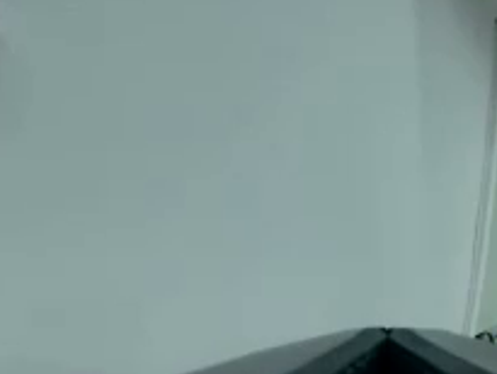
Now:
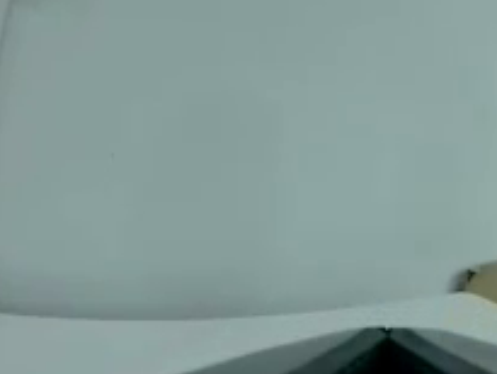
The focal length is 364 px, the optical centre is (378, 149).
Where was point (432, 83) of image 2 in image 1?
[324, 188]
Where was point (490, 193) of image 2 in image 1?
[388, 281]
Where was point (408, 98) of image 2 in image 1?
[301, 204]
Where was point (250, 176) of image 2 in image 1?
[152, 285]
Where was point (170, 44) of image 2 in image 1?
[78, 167]
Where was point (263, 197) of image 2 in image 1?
[164, 305]
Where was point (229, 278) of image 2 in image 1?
out of view
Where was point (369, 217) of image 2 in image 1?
[268, 317]
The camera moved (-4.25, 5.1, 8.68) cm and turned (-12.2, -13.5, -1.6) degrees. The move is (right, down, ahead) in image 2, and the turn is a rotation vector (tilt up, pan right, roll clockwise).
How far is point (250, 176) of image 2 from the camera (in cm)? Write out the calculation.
Match in image 1: (152, 285)
Lens distortion: too large to triangulate
Depth ~ 55.1 cm
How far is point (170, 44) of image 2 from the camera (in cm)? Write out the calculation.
Match in image 1: (78, 167)
Lens distortion: too large to triangulate
Depth ~ 44.1 cm
